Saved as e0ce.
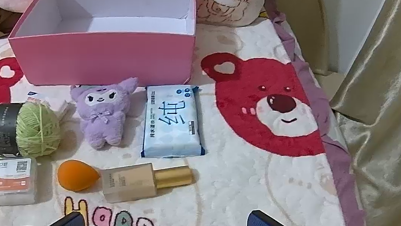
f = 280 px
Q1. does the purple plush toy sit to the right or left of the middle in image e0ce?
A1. left

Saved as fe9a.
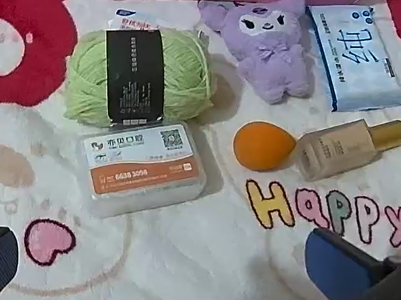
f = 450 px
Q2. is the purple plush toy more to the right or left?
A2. right

